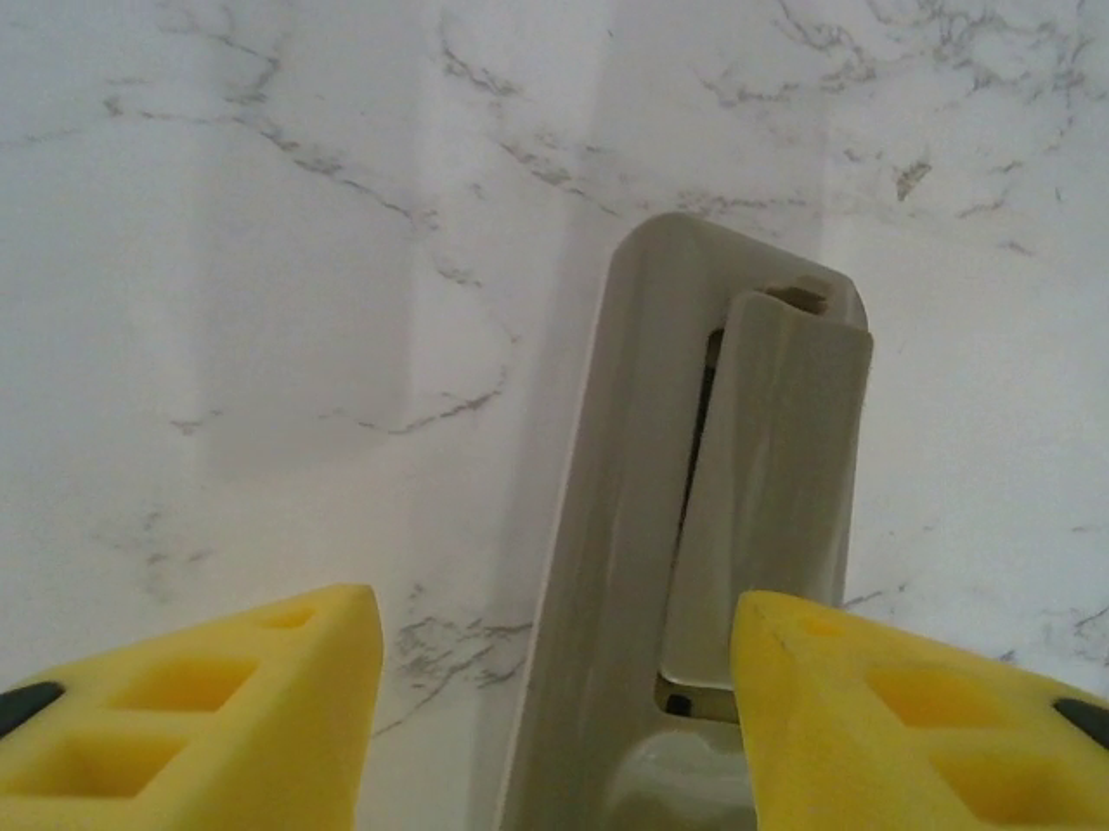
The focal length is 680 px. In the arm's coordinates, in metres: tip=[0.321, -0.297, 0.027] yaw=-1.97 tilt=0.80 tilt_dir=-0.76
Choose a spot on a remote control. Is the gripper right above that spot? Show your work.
Remote control: at (607, 572)
Where the gripper would land: (559, 623)
Error right in the image ≈ 0.005 m
Error up in the image ≈ 0.008 m
Image right, in the arm's axes = (cos(yaw), sin(yaw)) = (cos(-1.97), sin(-1.97)) = (-0.389, -0.921)
Image up, in the arm's axes = (-sin(yaw), cos(yaw)) = (0.921, -0.389)
Move = error right * image right + error up * image up = 0.005 * (-0.389, -0.921) + 0.008 * (0.921, -0.389) = (0.005, -0.008) m
Goal = tip + move = (0.321, -0.297) + (0.005, -0.008) = (0.326, -0.305) m
Length of the move = sqrt(0.005^2 + (-0.008)^2) = 0.009 m
Lined up (within 0.02 m)? 0.009 < 0.02, so yes
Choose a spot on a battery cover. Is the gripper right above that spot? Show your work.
Battery cover: at (784, 468)
Where the gripper would land: (559, 623)
Error right in the image ≈ 0.032 m
Error up in the image ≈ 0.023 m
Image right, in the arm's axes = (cos(yaw), sin(yaw)) = (cos(-1.97), sin(-1.97)) = (-0.389, -0.921)
Image up, in the arm's axes = (-sin(yaw), cos(yaw)) = (0.921, -0.389)
Move = error right * image right + error up * image up = 0.032 * (-0.389, -0.921) + 0.023 * (0.921, -0.389) = (0.009, -0.038) m
Goal = tip + move = (0.321, -0.297) + (0.009, -0.038) = (0.330, -0.335) m
Length of the move = sqrt(0.009^2 + (-0.038)^2) = 0.039 m
Lined up (within 0.02 m)? 0.039 >= 0.02, so no
